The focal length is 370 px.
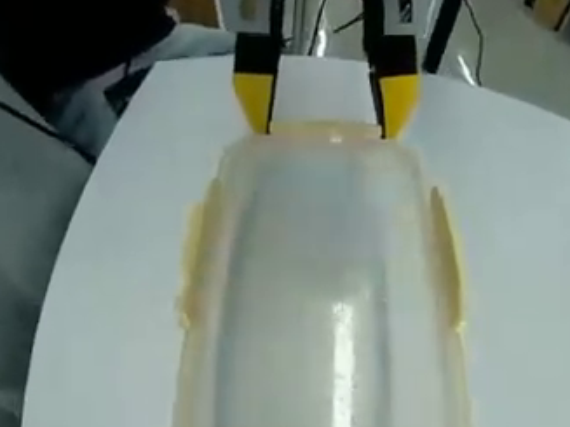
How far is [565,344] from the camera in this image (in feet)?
0.75

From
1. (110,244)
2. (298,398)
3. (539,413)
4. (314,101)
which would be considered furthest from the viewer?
(314,101)

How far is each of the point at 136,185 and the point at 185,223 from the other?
0.07 metres

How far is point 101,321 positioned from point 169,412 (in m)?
0.09

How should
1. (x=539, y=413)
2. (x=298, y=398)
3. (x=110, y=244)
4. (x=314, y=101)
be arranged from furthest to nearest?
(x=314, y=101) > (x=110, y=244) > (x=539, y=413) > (x=298, y=398)

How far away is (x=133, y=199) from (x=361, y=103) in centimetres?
25.7

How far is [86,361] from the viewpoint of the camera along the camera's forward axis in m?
0.22

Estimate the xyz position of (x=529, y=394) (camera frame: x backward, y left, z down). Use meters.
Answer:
(-0.205, -0.184, 0.126)

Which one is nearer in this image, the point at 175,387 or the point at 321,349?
the point at 321,349

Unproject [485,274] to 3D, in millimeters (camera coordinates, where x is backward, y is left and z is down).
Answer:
(-267, -164, 43)

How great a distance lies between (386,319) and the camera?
191mm

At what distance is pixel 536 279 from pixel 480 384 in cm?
12.0

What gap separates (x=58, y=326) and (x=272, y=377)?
0.601 feet

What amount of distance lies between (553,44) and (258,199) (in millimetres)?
4108

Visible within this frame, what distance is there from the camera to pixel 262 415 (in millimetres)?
159

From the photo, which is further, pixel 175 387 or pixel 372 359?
pixel 175 387

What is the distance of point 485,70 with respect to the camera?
2.00 meters

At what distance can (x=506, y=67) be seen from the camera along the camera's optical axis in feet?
6.88

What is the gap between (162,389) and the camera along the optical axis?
0.693 ft

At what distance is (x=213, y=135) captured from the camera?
357 millimetres

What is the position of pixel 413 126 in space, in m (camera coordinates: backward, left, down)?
(-0.377, -0.135, -0.101)

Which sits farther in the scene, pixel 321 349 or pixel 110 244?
pixel 110 244

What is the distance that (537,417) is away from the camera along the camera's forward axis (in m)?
0.19
